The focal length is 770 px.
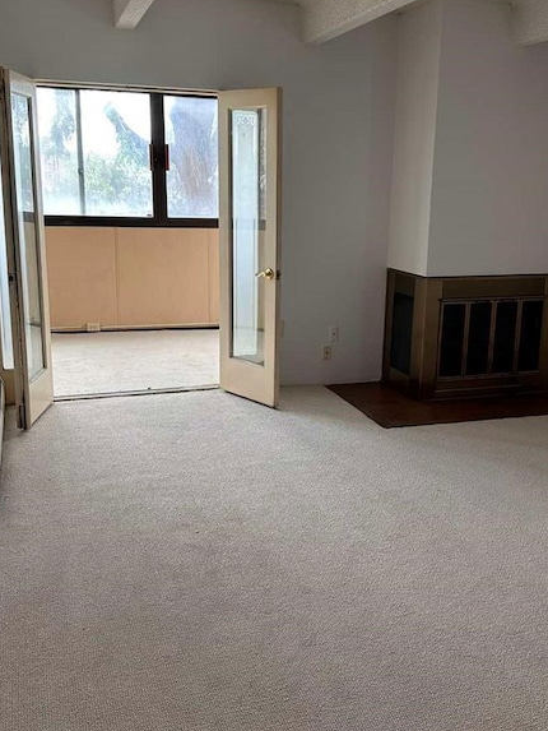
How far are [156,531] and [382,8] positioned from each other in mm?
2918

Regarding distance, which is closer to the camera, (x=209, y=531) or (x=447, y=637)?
(x=447, y=637)

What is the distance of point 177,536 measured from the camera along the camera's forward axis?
10.6 ft

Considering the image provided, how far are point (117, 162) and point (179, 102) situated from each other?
0.81 metres

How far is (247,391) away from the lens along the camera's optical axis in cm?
519

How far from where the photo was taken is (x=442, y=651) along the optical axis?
2431mm

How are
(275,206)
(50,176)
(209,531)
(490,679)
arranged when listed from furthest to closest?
1. (50,176)
2. (275,206)
3. (209,531)
4. (490,679)

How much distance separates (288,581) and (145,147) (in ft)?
18.0

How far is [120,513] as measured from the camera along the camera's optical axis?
135 inches

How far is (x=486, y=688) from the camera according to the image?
225 cm

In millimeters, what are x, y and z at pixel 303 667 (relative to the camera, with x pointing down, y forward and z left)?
(932, 2363, -94)

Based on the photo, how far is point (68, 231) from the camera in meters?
7.30

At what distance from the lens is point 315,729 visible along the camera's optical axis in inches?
82.7

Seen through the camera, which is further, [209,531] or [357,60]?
[357,60]

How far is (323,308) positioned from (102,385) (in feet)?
5.50

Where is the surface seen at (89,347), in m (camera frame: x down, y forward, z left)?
(-0.16, 6.83, 1.61)

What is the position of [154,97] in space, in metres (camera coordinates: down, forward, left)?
(-2.48, 7.18, 1.10)

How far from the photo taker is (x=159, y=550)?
3104 millimetres

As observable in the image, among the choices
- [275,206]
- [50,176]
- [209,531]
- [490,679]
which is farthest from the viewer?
[50,176]

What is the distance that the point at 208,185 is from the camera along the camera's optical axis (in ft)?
24.9

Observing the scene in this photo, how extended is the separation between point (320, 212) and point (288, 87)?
33.9 inches

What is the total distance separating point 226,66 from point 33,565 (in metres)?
3.50

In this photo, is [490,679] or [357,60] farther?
[357,60]
